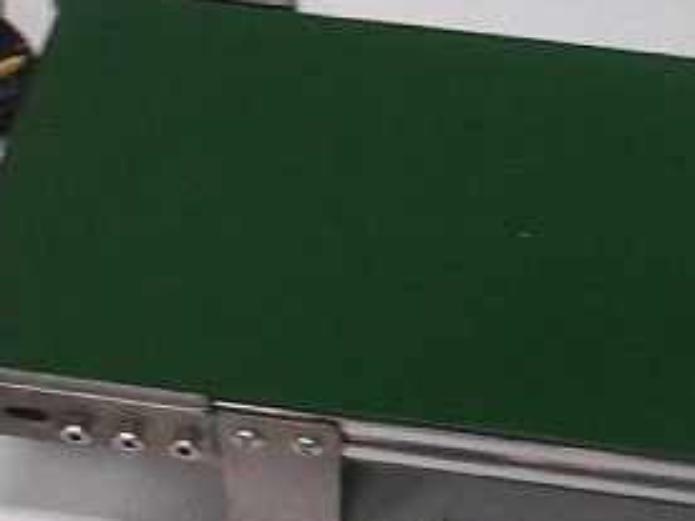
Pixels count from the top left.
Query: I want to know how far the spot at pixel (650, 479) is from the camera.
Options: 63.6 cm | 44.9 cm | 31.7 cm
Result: 31.7 cm
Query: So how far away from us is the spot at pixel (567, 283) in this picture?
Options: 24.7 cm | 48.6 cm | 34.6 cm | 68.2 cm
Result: 34.6 cm
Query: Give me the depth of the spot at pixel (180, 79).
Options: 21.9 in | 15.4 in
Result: 15.4 in
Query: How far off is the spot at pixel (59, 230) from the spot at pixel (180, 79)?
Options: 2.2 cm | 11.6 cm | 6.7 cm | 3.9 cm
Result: 6.7 cm
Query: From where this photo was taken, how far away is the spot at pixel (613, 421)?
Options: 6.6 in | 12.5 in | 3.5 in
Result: 12.5 in
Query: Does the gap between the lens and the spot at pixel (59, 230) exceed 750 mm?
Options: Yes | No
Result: No
